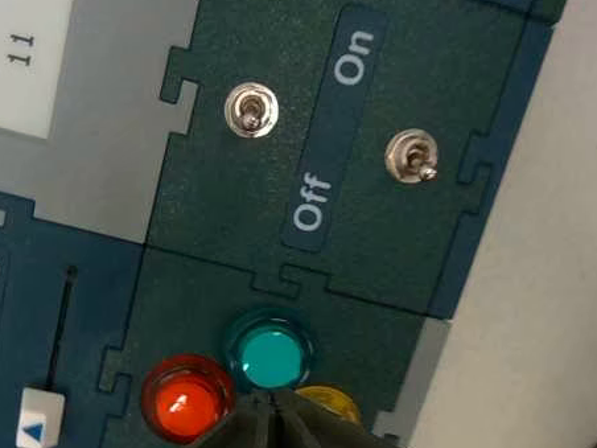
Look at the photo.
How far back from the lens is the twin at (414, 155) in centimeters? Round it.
19 centimeters
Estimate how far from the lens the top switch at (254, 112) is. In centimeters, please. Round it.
18 centimeters
